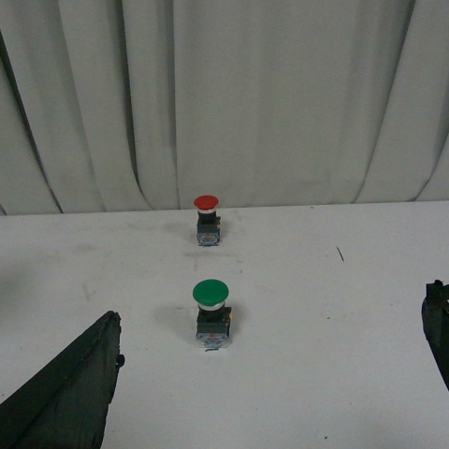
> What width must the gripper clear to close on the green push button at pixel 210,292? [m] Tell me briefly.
0.04 m
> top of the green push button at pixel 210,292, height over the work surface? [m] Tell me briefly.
It reaches 0.08 m.
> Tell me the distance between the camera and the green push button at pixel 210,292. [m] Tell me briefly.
Approximately 0.39 m.
